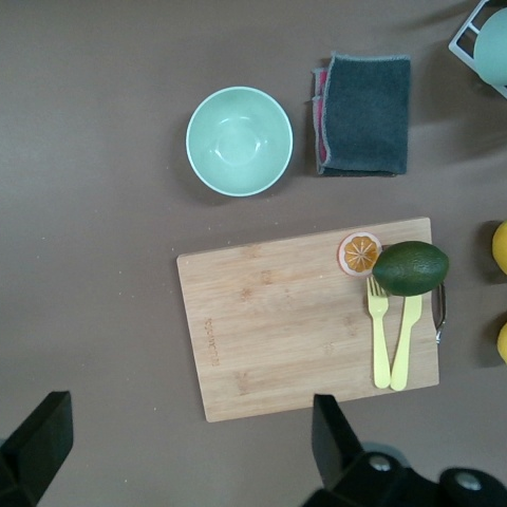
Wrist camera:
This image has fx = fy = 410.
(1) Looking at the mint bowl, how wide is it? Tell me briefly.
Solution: Maybe 4.7 inches.
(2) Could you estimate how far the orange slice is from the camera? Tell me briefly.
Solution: Estimated at 20.5 inches.
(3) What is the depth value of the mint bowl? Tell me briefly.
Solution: About 19.5 inches from the camera.
